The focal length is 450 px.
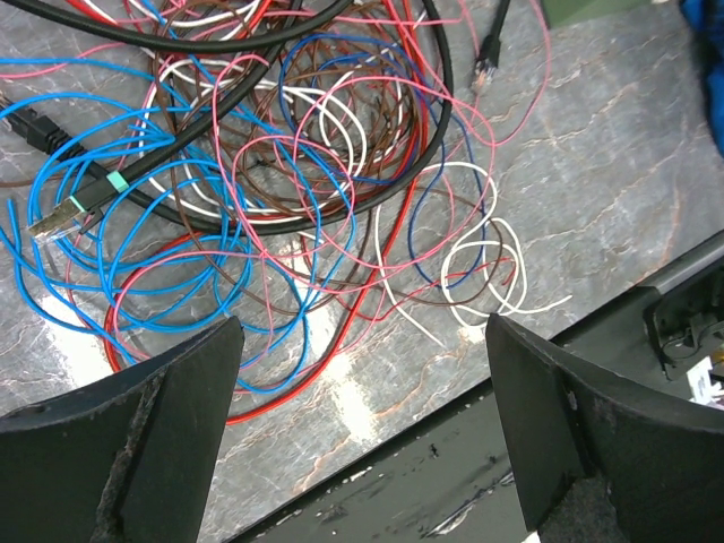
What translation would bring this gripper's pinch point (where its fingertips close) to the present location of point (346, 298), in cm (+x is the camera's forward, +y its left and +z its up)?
(11.5, 1.1, 0.4)

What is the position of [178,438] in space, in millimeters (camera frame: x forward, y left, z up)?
(99, 43, -37)

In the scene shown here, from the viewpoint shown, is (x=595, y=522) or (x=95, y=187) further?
(x=95, y=187)

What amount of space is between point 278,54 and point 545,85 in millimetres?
207

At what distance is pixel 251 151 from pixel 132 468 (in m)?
0.190

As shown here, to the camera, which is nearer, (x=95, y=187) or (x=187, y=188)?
(x=95, y=187)

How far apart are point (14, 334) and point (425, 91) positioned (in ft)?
0.839

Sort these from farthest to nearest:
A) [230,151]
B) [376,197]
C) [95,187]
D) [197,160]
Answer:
1. [376,197]
2. [230,151]
3. [197,160]
4. [95,187]

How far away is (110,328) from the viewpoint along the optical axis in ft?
0.673

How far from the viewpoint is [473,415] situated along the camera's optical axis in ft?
0.996

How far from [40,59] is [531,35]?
0.307 metres

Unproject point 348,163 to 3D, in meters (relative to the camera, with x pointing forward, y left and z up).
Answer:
(0.253, 0.011, 0.063)

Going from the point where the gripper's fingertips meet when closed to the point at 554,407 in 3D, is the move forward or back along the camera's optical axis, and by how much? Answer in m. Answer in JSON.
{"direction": "back", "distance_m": 0.054}

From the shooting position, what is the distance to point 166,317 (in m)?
0.223

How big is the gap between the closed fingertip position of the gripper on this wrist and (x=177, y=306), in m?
0.115

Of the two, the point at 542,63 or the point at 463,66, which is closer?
the point at 463,66

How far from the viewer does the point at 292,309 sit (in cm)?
25.1

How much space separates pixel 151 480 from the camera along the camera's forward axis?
8.7 cm

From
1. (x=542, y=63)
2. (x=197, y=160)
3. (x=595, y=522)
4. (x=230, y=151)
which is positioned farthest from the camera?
(x=542, y=63)

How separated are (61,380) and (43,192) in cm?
8.8

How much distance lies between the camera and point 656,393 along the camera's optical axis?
0.085 m

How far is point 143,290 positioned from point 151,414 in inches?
5.85

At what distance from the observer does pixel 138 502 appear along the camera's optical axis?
83 millimetres

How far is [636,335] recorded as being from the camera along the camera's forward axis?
0.372 meters

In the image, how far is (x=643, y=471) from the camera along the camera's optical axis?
65 millimetres

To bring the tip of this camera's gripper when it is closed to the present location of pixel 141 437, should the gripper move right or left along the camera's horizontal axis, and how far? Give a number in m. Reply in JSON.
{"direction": "left", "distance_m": 0.042}

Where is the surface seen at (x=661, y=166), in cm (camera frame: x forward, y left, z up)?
(38.6, -25.8, 9.4)
